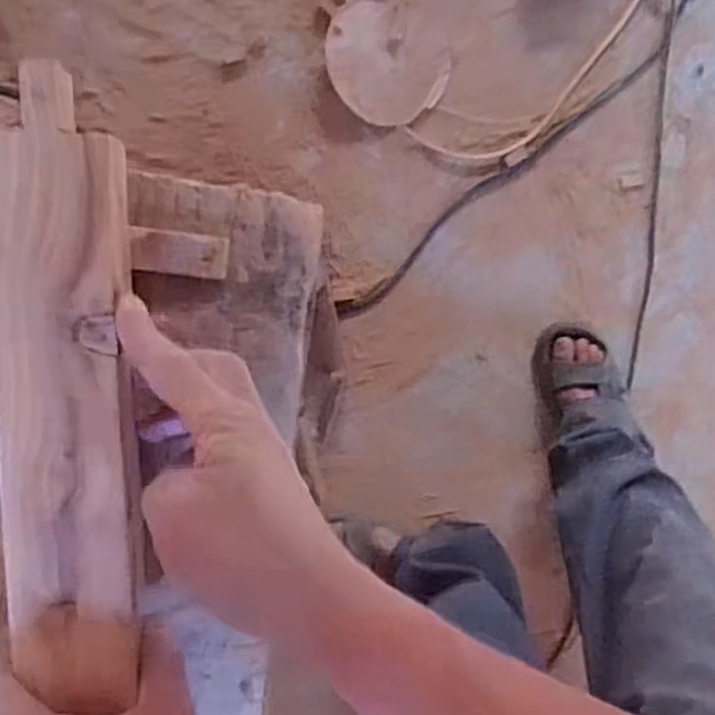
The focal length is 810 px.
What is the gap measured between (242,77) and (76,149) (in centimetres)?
75.9

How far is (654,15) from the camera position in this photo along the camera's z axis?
43.03 inches

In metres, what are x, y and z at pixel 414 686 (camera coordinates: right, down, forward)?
(0.020, 0.117, 0.286)

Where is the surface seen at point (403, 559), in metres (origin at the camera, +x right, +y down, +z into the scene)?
(0.061, 0.269, 1.072)

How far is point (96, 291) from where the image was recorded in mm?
364

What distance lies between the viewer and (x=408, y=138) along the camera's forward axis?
3.564ft

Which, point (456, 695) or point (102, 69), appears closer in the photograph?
point (456, 695)

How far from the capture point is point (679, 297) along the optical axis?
1.161 meters

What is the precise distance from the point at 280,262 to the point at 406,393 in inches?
28.29

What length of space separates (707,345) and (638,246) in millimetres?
182

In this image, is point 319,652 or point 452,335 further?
point 452,335

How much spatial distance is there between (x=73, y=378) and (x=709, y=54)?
104.2 centimetres

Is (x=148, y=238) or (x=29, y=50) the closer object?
(x=148, y=238)

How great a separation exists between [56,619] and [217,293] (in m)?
0.178

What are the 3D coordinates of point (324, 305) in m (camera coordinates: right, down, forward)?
(-0.044, -0.070, 1.082)

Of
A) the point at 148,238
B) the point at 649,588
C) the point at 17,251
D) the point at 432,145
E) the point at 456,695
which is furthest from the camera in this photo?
the point at 432,145

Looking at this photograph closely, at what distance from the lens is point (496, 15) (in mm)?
1086

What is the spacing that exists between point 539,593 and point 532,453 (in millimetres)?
193

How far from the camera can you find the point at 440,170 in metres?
1.099

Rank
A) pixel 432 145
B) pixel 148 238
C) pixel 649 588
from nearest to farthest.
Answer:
pixel 148 238 < pixel 649 588 < pixel 432 145

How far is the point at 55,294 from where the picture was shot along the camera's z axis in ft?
1.182

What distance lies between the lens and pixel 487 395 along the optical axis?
1.144 m

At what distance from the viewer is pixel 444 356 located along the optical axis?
1.139m
